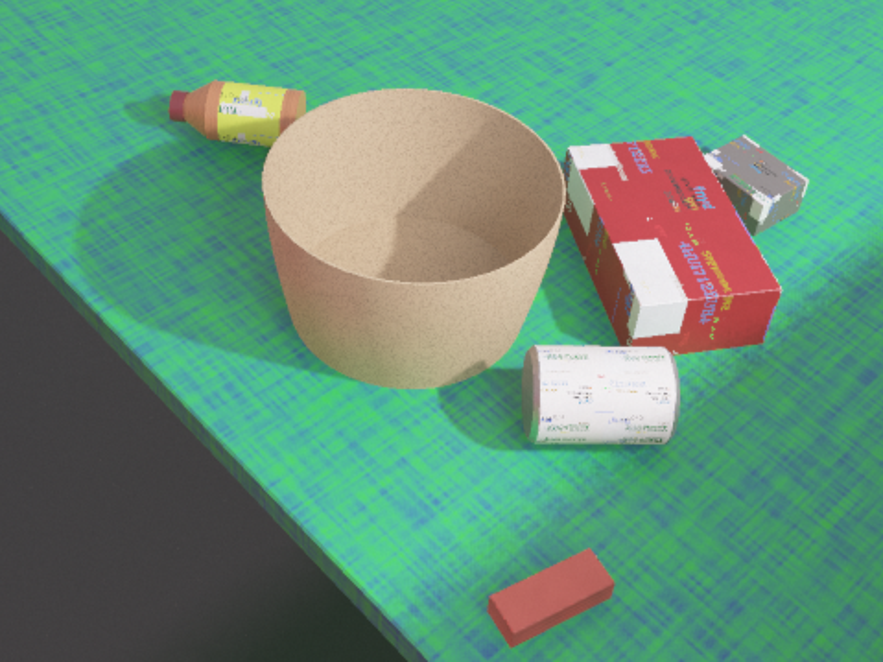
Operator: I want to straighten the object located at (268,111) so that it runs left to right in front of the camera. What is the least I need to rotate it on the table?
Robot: 6°
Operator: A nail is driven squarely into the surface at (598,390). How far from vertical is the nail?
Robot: 35°
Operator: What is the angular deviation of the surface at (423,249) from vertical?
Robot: 90°
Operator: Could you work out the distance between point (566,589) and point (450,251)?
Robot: 35.2cm
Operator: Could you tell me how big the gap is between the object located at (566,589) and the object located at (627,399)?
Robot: 8.8cm
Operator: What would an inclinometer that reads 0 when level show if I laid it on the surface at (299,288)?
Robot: 82°
